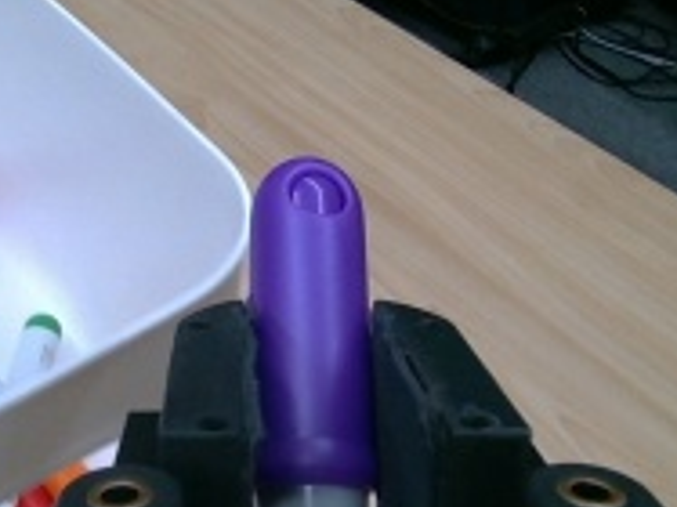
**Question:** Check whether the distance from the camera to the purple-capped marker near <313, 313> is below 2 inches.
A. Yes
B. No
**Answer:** B. No

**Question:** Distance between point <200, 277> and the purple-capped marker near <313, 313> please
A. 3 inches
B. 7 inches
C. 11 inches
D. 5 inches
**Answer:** D. 5 inches

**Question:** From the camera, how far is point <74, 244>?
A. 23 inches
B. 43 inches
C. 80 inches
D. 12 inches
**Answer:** D. 12 inches

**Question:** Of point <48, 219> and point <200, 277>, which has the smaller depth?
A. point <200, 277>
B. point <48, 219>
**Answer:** A. point <200, 277>

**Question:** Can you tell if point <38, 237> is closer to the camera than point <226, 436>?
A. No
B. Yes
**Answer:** A. No

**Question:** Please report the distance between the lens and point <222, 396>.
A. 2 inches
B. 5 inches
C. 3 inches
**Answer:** C. 3 inches

